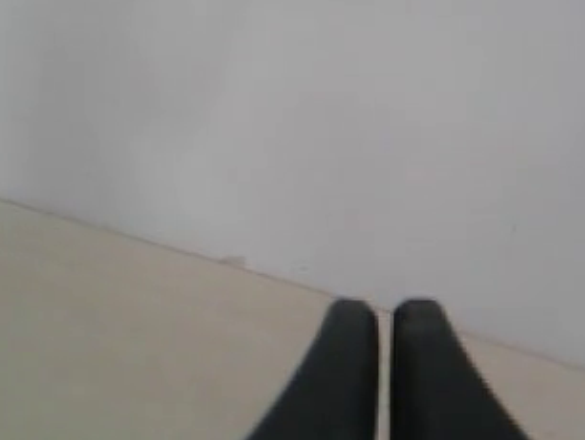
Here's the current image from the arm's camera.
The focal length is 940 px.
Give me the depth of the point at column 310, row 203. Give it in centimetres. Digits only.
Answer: 72.3
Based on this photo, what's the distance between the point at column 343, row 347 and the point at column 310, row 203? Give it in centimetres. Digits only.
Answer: 62.1
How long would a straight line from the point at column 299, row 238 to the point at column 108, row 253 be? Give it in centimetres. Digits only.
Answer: 15.3
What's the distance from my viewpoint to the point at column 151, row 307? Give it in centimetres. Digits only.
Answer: 72.1
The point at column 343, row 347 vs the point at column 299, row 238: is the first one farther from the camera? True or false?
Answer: false
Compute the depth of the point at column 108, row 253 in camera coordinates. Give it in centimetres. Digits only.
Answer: 77.6
